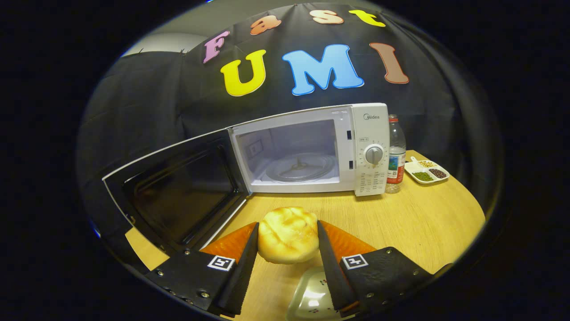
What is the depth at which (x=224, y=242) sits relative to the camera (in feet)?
0.304

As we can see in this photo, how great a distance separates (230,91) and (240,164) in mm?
579

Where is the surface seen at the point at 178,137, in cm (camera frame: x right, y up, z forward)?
(-77.1, 22.5, 78.3)

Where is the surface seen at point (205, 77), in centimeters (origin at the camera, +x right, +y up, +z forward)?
(-53.6, 65.2, 65.3)

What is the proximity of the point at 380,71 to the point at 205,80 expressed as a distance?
0.999 meters

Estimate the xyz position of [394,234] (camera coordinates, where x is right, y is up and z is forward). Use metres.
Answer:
(0.201, -0.149, 0.194)

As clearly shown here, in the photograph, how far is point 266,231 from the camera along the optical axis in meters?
0.126

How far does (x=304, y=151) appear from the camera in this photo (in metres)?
0.587

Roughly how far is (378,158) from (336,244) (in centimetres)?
23.7

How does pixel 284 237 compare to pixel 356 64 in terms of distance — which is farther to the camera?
pixel 356 64

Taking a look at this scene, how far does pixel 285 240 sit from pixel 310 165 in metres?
0.378

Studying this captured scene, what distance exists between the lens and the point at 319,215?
30.1 centimetres

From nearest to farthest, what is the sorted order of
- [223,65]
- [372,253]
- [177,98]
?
[372,253] < [223,65] < [177,98]

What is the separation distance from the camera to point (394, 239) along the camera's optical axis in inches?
7.17

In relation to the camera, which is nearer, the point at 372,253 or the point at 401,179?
the point at 372,253

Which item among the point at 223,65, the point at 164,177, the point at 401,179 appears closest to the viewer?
the point at 164,177

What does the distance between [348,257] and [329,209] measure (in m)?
0.260

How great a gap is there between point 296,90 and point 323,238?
0.674 m

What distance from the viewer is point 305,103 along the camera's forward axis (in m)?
0.608

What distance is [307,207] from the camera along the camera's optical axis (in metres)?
0.338

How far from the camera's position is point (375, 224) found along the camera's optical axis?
0.235 meters

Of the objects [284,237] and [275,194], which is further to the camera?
[275,194]

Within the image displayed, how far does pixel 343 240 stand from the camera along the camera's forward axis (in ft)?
0.313
